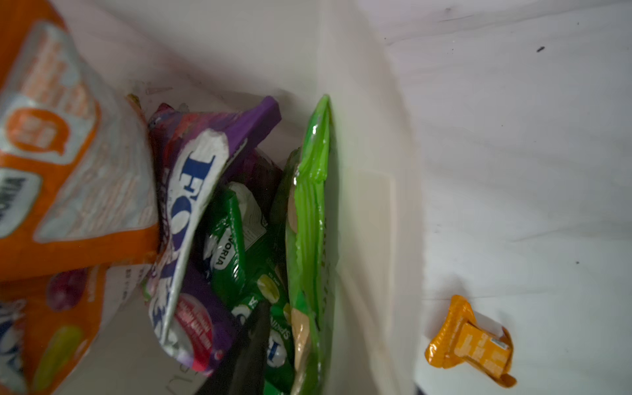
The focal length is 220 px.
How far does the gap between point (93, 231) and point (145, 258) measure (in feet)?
0.083

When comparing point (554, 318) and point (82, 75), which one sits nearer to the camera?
point (82, 75)

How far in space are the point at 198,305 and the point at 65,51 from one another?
0.098 metres

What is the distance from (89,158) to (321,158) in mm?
83

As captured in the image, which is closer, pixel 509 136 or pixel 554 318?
pixel 554 318

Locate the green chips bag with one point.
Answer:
(309,222)

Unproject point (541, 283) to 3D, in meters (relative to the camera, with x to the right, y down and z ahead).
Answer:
(0.235, 0.091, 0.221)

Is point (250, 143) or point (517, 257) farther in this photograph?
point (517, 257)

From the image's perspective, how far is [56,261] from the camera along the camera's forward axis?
0.252 feet

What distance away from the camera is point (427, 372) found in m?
0.234

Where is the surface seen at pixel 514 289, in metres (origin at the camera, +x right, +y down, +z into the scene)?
(0.212, 0.099, 0.226)

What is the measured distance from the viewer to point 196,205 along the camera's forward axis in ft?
0.286

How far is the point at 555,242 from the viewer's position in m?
0.224

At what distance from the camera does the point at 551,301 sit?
0.217 m

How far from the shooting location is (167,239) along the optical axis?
9.9 centimetres

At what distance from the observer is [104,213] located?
8.6cm

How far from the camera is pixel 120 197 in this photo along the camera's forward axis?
3.56 inches

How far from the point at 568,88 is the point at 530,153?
8.1 cm
